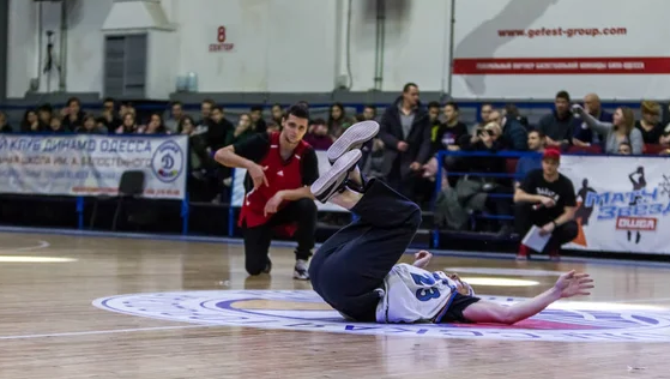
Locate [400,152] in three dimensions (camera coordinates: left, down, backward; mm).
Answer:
(-888, -492, -17800)

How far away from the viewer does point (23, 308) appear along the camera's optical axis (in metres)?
8.00

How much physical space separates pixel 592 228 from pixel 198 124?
7004 millimetres

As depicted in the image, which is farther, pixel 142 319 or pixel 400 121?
pixel 400 121

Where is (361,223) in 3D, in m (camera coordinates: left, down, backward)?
(-0.15, 0.20, -7.75)

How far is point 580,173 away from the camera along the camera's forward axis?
16.8 metres

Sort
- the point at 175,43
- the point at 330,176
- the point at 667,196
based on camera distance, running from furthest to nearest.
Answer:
the point at 175,43 → the point at 667,196 → the point at 330,176

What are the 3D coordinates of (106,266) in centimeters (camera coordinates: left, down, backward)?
(211, 71, -1217)

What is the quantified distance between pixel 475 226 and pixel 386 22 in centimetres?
526

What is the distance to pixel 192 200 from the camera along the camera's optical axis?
1994cm

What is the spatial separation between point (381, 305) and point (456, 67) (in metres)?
13.0

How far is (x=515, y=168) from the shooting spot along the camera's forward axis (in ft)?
57.9

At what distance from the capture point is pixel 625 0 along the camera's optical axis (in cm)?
1863

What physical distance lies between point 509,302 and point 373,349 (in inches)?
124

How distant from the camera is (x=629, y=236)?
16.4 meters

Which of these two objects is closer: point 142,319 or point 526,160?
point 142,319

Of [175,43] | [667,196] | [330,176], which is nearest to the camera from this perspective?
[330,176]

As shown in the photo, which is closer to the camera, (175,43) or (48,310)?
(48,310)

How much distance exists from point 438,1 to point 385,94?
1.73m

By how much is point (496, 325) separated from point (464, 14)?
13.0 metres

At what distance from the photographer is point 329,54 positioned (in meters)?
22.1

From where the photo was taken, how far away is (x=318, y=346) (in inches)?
256
